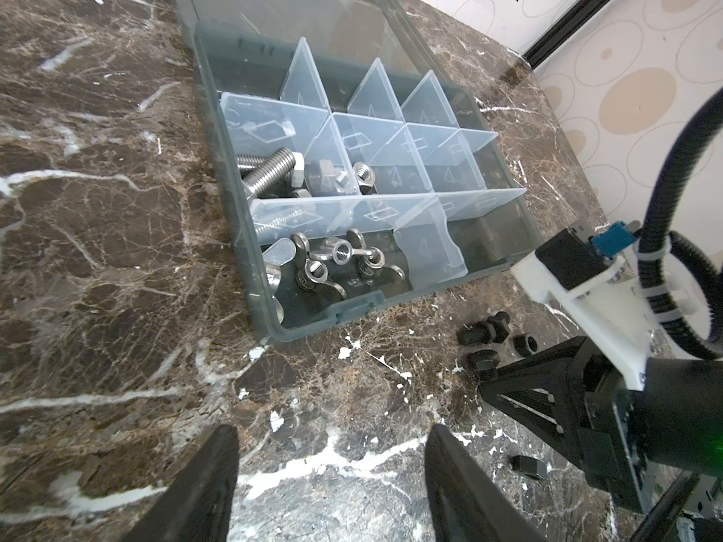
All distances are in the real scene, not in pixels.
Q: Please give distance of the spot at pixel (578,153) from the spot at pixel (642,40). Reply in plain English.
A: The Euclidean distance from the spot at pixel (578,153) to the spot at pixel (642,40) measures 193 millimeters.
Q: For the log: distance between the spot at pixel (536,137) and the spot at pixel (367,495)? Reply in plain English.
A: The Euclidean distance from the spot at pixel (536,137) to the spot at pixel (367,495) measures 589 millimeters.
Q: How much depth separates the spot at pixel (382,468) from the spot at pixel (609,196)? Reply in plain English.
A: Seen from the camera, the spot at pixel (609,196) lies further off than the spot at pixel (382,468) by about 459 millimeters.
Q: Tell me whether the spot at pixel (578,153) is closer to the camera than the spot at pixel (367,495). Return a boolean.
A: False
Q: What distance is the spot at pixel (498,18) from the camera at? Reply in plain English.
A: The range from the camera to the spot at pixel (498,18) is 637 millimeters.
